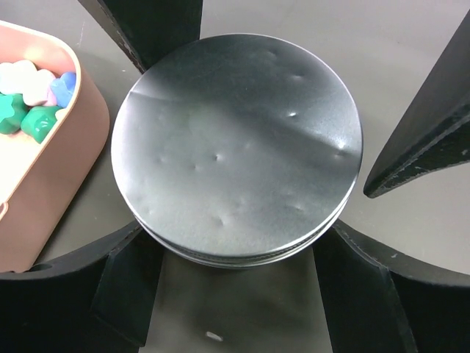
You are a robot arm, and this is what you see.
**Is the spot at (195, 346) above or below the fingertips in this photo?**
Below.

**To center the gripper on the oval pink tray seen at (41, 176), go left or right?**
Left.

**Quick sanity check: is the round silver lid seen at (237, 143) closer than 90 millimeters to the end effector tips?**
Yes.

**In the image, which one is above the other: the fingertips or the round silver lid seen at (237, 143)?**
The round silver lid seen at (237, 143).

